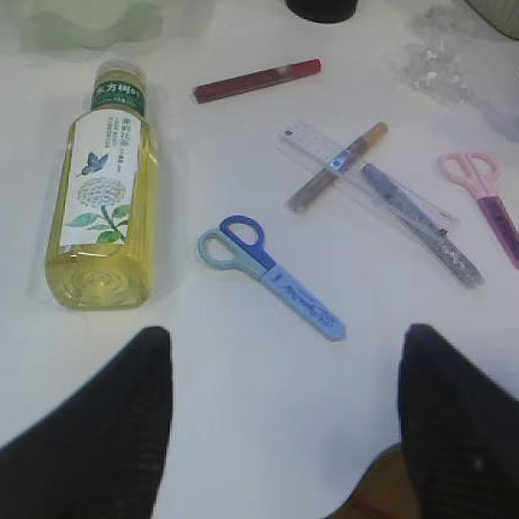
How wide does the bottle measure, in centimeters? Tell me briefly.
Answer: It measures about 6.5 cm.
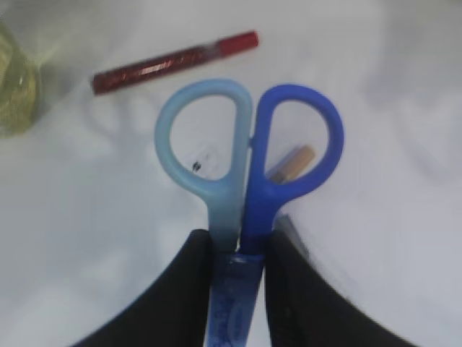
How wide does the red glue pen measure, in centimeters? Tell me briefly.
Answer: It measures about 1.4 cm.
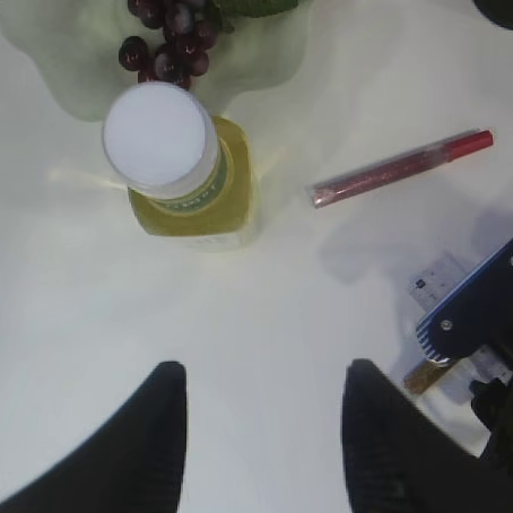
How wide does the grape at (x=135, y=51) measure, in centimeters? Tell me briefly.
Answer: It measures about 1.9 cm.
